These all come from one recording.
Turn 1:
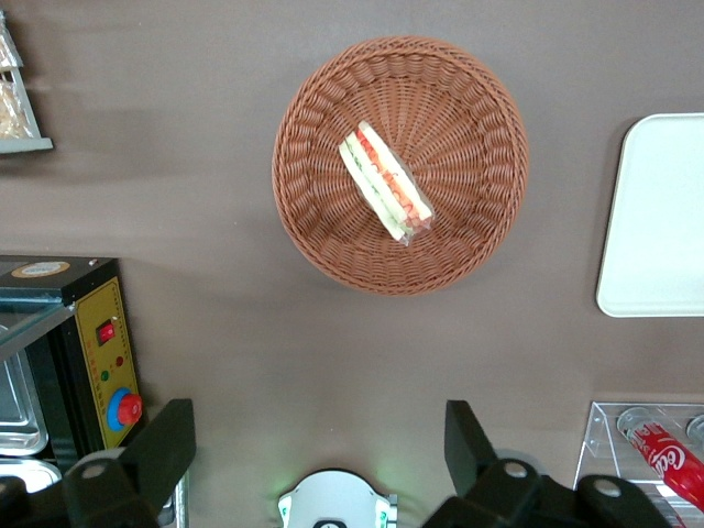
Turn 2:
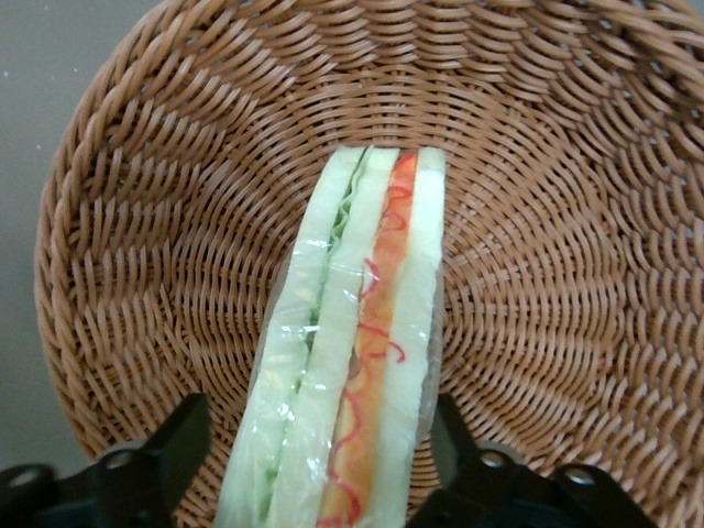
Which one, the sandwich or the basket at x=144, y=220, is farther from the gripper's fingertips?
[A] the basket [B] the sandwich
A
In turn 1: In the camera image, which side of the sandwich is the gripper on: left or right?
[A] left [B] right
A
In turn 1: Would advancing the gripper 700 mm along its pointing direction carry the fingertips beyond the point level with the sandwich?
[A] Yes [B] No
A
